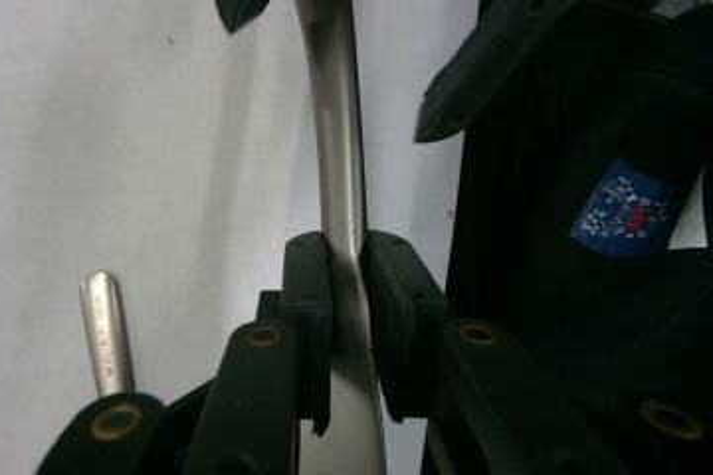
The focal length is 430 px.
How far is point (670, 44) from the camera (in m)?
0.22
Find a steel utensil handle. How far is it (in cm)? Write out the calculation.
Location: (100, 297)
Opposite edges: (87, 337), (124, 330)
Size in the image = √((124 − 87)² + (337 − 330)²) = 38 px
Physical size ≈ 1.4 cm
Distance from the camera = focal length × physical size ÷ size in the image = 430 × 1.4 ÷ 38 = 15.8 cm
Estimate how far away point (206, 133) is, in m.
0.17
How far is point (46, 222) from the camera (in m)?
0.16
